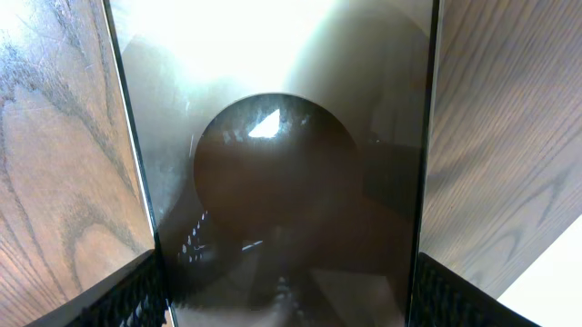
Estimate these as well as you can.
Operator: What's the depth of point 471,300 in this frame? I need it in millimeters. No need to be exact. Format: JSON
Robot: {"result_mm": 68}
Operator: What's the as-the-crow-flies distance from point 555,19 to point 471,300? I need it in millimeters. No need to be exact. Format: JSON
Robot: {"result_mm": 230}
Operator: Distance of point 474,120 from the lens? I need it in millimeters. No need to be exact. Format: JSON
Robot: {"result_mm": 242}
Operator: Give the depth of point 555,19 relative to the camera. I need it in millimeters. No need to be exact. Format: JSON
Robot: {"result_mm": 199}
Operator: Based on this photo, what's the distance between point 21,35 and point 474,120? I need it in millimeters. No need to be exact. Format: JSON
Robot: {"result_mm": 301}
Operator: what depth is point 441,186 at
I need it in millimeters. No need to be exact. Format: JSON
Robot: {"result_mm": 288}
Operator: Determine whether point 121,163 is positioned at a distance of less than 300 millimetres from the camera. Format: JSON
Robot: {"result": true}
